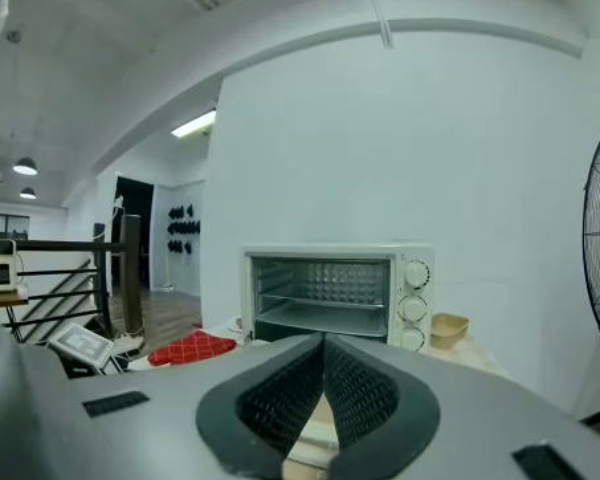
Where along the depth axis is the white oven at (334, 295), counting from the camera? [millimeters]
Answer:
599 millimeters
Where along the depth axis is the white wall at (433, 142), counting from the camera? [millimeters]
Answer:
589 millimeters
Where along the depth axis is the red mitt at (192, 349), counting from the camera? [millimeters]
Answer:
417 millimeters
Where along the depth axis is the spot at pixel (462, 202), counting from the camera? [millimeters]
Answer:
552 millimeters
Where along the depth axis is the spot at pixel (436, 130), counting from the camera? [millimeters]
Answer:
583 millimeters
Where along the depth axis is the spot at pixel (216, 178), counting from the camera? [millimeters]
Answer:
1004 millimeters
